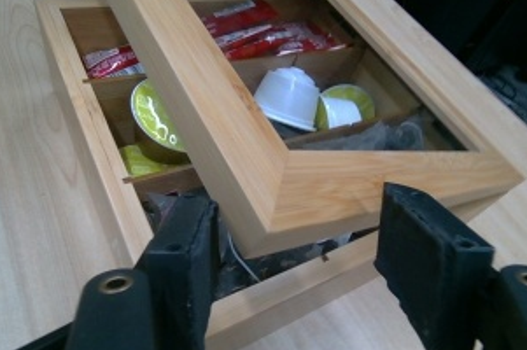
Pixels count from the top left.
is the cup @ (288, 93) over 2.5 cm wide
(yes/no) Yes
Estimate the camera's range to the cup @ (288, 93). Answer in cm. Round it. Leave out the unit. 25
